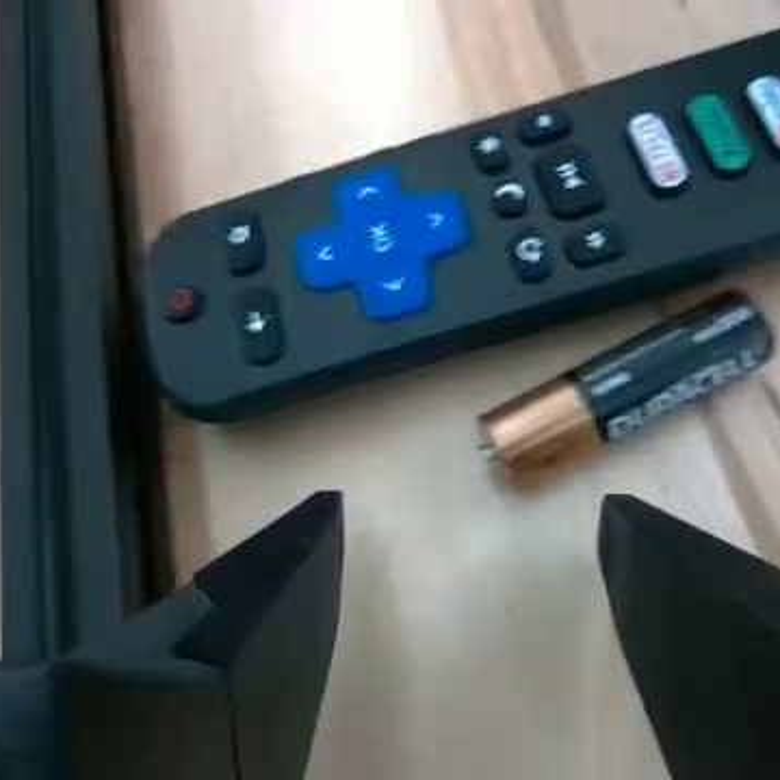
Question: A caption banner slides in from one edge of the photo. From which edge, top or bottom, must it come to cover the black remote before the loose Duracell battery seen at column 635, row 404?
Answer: Top

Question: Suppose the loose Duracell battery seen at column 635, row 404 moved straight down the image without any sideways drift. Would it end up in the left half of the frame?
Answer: No

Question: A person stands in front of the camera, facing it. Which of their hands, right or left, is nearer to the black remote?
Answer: Left

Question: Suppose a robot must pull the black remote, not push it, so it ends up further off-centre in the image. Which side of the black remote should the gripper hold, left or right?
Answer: Right

